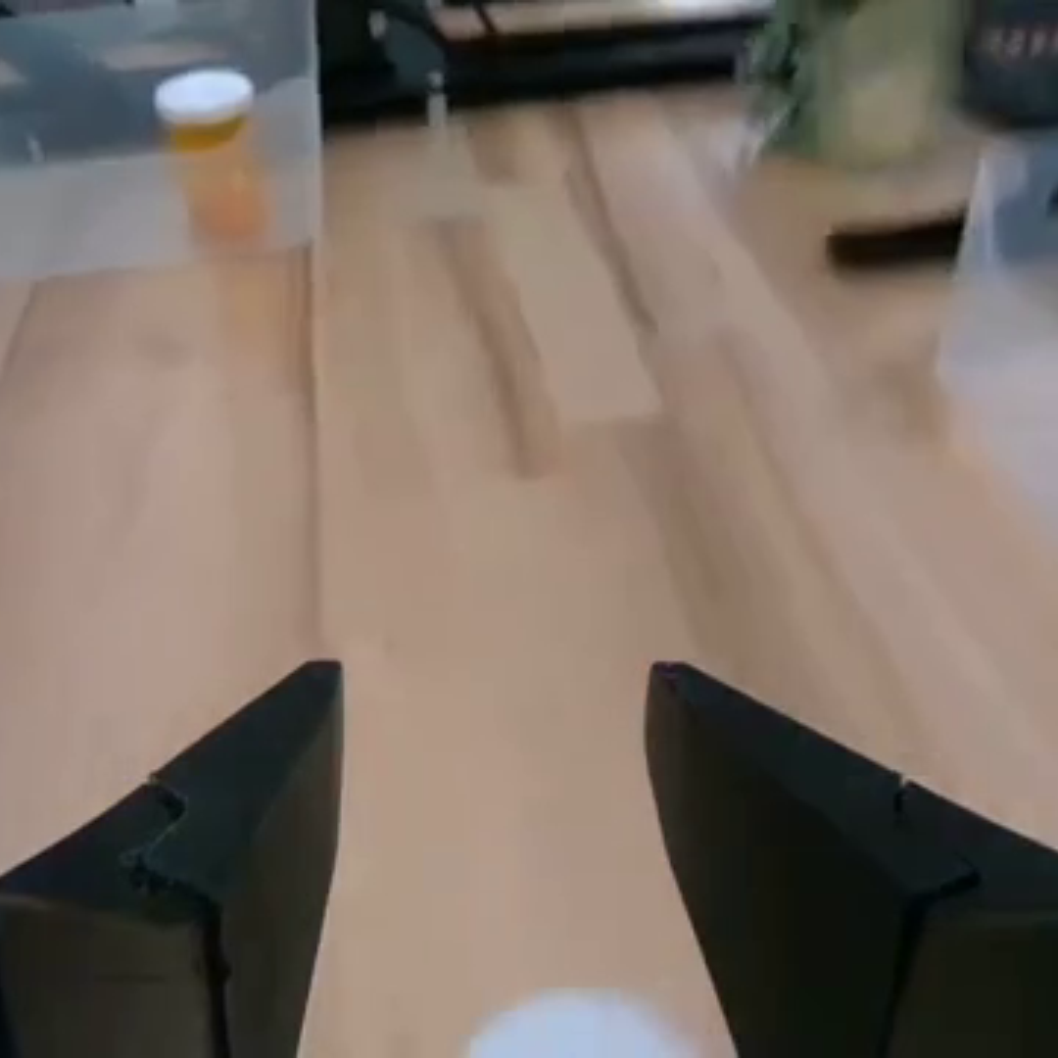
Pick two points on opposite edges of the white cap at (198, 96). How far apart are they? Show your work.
True span ≈ 4.5 cm
Opposite edges: (154, 96), (251, 96)
Apparent span = 251 - 154 = 97 px
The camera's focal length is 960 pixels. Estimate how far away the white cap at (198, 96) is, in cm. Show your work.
Depth = focal length * true span / apparent span = 960 * 4.5 / 97 = 44.5 cm
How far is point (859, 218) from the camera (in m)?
0.459
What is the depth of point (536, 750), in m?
0.268
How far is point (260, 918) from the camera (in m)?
0.069
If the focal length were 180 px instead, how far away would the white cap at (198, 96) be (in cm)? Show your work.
Depth = focal length * true span / apparent span = 180 * 4.5 / 97 = 8.4 cm
